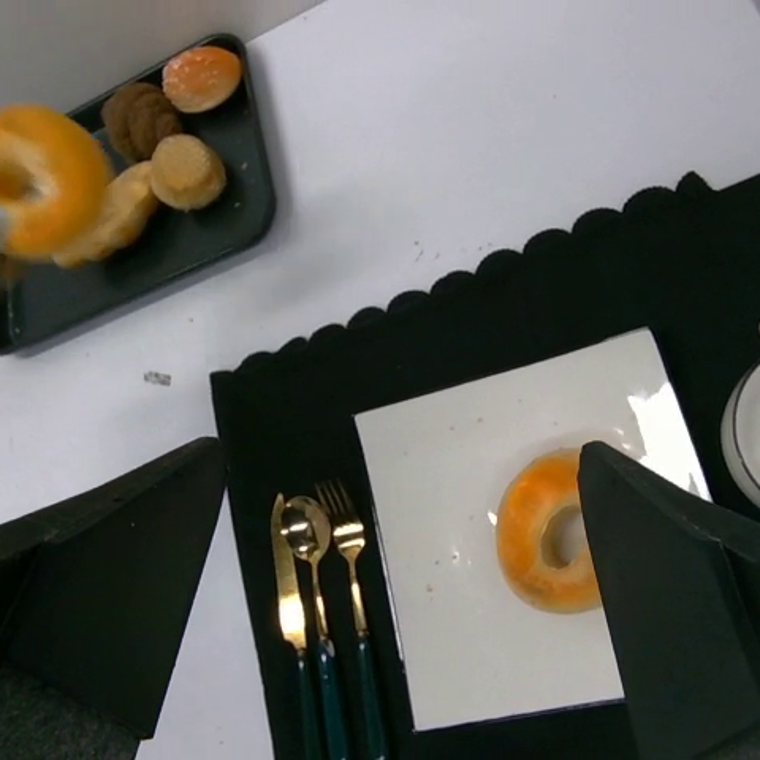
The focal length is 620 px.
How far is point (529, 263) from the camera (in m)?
0.451
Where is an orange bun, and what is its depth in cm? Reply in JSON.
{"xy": [26, 159], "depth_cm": 33.6}
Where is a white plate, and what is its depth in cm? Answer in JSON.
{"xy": [483, 656], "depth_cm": 38.9}
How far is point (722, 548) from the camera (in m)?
0.082
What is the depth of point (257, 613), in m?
0.454
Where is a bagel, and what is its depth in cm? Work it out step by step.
Location: (540, 497)
Edge pixels: (532, 462), (554, 611)
Apparent size = sqrt((554 - 532)**2 + (611 - 462)**2) = 151 px
True size ~ 8.6 cm
Depth = focal length * true size / apparent size = 620 * 8.6 / 151 = 35.3 cm
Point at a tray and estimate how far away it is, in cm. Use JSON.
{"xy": [22, 312], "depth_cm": 61.8}
